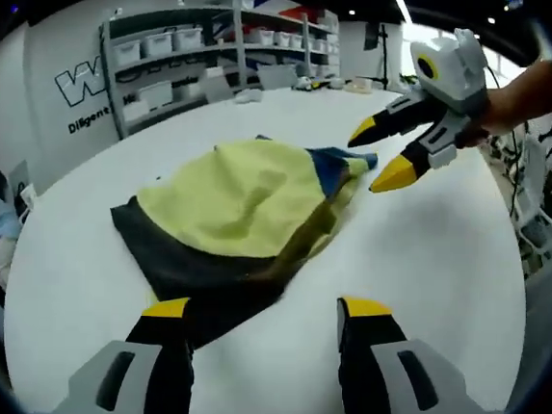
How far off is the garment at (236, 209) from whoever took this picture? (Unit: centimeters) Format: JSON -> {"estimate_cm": 20}
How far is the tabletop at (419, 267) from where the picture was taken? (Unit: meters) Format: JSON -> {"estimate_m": 0.15}
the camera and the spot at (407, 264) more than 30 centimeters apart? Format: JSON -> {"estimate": false}
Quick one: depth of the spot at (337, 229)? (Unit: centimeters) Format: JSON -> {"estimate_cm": 20}
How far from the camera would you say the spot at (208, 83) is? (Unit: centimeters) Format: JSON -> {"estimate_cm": 181}
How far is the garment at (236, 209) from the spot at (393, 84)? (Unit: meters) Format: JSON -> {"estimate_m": 3.62}
